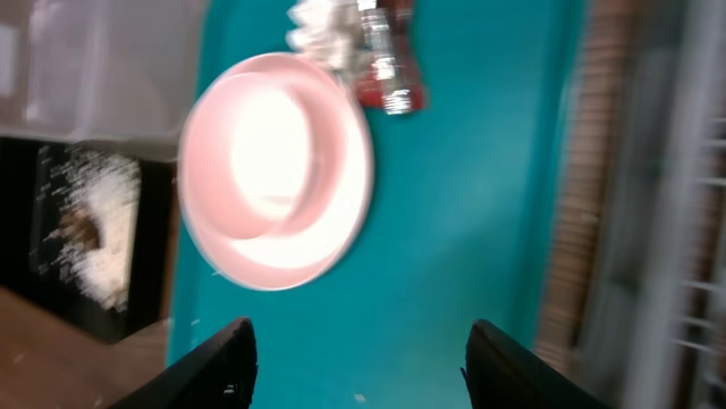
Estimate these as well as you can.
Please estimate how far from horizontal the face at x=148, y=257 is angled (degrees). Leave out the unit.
85
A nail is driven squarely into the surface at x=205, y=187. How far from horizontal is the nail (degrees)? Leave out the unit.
25
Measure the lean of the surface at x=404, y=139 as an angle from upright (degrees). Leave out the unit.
90
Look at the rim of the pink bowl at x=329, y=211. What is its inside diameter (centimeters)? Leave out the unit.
11
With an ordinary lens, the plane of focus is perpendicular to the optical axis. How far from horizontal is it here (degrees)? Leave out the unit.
25
